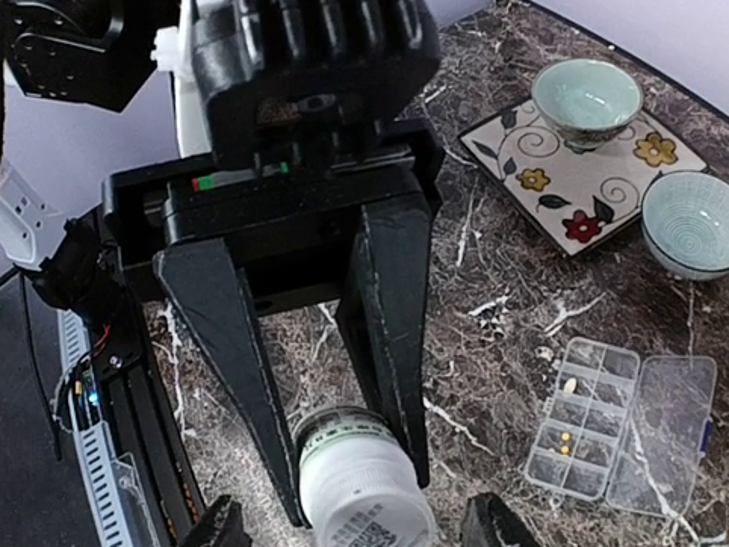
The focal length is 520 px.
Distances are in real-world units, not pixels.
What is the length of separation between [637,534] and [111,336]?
56.8 centimetres

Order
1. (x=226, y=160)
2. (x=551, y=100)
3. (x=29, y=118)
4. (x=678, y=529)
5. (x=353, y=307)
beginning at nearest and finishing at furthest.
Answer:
(x=226, y=160) → (x=353, y=307) → (x=678, y=529) → (x=551, y=100) → (x=29, y=118)

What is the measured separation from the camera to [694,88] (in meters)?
0.551

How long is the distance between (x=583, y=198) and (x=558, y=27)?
1.124 ft

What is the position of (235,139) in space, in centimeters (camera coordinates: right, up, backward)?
(-2.3, 2.3, -8.6)

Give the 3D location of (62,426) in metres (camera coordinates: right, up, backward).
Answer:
(-0.345, -0.179, -0.509)

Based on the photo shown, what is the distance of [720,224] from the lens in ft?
1.328

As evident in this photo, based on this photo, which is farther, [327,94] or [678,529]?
[678,529]

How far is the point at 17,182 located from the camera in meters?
0.405

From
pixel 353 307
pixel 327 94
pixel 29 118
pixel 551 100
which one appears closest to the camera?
pixel 327 94

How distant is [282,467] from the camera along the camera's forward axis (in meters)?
0.123

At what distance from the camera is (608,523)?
0.336m

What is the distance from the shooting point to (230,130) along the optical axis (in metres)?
0.081

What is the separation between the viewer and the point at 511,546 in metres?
0.073

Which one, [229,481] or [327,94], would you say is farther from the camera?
[229,481]

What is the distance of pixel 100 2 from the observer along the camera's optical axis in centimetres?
17.0

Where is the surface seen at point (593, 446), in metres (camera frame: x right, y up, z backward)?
(0.182, -0.139, -0.371)

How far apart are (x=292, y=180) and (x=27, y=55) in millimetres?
146

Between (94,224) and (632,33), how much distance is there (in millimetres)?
818

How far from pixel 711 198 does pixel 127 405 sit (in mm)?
624

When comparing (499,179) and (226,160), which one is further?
(499,179)

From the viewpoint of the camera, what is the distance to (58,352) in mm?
574

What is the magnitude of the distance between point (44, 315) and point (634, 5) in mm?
901
